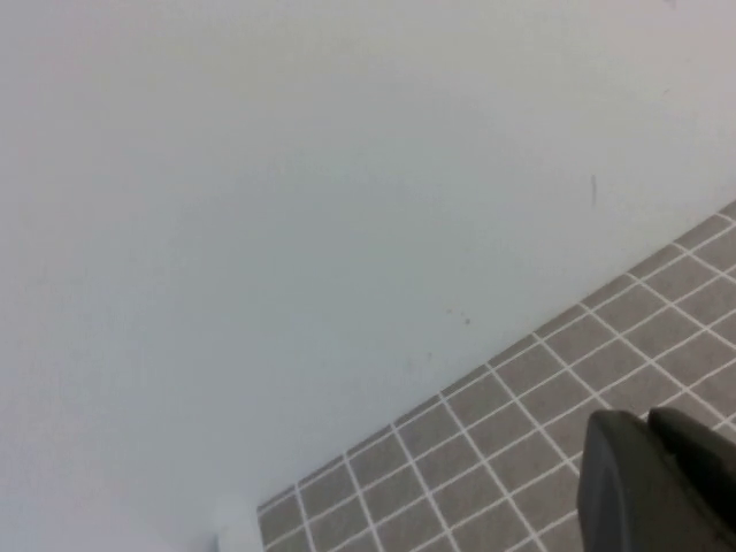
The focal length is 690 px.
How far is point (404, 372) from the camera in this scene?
58.4cm

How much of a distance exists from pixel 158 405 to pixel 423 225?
241 mm

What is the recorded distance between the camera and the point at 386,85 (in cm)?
46.1

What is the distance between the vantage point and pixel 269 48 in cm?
42.9

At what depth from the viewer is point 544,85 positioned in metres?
0.496

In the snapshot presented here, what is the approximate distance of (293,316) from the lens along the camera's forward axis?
1.719 ft

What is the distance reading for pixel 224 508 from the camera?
23.39 inches

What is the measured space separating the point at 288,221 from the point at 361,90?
102 millimetres

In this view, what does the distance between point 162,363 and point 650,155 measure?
0.408 meters

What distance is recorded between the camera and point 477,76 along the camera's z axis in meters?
0.477

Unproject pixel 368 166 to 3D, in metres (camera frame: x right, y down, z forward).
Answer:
(0.004, -0.083, 0.484)

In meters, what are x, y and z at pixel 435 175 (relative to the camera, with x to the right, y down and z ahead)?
(0.052, -0.080, 0.504)

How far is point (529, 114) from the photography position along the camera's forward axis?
50.4 centimetres

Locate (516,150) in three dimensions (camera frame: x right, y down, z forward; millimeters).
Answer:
(113, -100, 515)

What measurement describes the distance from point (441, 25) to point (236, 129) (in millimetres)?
149

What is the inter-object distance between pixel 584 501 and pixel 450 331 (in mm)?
467

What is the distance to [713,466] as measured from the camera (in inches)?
3.56

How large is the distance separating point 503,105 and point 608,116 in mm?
90
